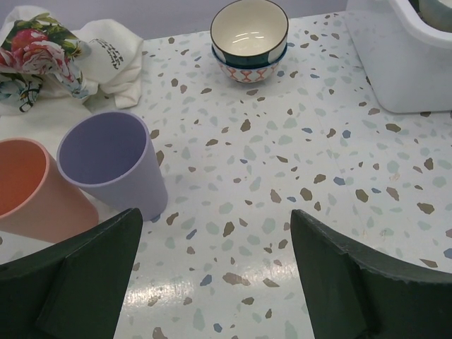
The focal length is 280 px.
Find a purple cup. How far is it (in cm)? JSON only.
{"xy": [113, 162], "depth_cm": 32.3}
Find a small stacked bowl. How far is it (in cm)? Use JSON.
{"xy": [248, 35], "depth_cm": 43.6}
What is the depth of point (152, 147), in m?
0.266
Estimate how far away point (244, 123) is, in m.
0.420
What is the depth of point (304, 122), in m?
0.416
